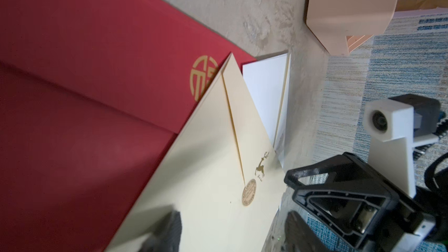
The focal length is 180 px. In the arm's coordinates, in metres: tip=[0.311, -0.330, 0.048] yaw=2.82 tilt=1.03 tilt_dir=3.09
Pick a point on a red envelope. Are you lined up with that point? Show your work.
Red envelope: pixel (104, 64)
Going straight down, the gripper lands at: (197, 200)
Error right in the picture ≈ -0.040 m
Error up in the picture ≈ 0.074 m
Picture right, in the arm's axes = (cos(yaw), sin(yaw)) = (cos(2.82), sin(2.82)) = (-0.949, 0.316)
Picture up, in the arm's axes = (-sin(yaw), cos(yaw)) = (-0.316, -0.949)
Move = error right × picture right + error up × picture up = -0.040 × (-0.949, 0.316) + 0.074 × (-0.316, -0.949) = (0.015, -0.083) m
New position = tip + move = (0.311, -0.330) + (0.015, -0.083) = (0.326, -0.413) m
Length of the move = √(0.015² + (-0.083)²) = 0.084 m
Lined up (within 0.02 m)? 0.084 ≥ 0.02, so no
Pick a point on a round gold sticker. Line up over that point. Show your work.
Round gold sticker: pixel (250, 190)
Going straight down, the gripper lands at: (197, 200)
Error right in the picture ≈ 0.068 m
Error up in the picture ≈ -0.034 m (measured in the arm's xy plane; from this camera angle, the point appears above the landing spot)
Picture right, in the arm's axes = (cos(yaw), sin(yaw)) = (cos(2.82), sin(2.82)) = (-0.949, 0.316)
Picture up, in the arm's axes = (-sin(yaw), cos(yaw)) = (-0.316, -0.949)
Move = error right × picture right + error up × picture up = 0.068 × (-0.949, 0.316) + (-0.034) × (-0.316, -0.949) = (-0.054, 0.054) m
New position = tip + move = (0.311, -0.330) + (-0.054, 0.054) = (0.257, -0.276) m
Length of the move = √((-0.054)² + 0.054²) = 0.076 m
Lined up before the move (within 0.02 m)? 0.076 ≥ 0.02, so no
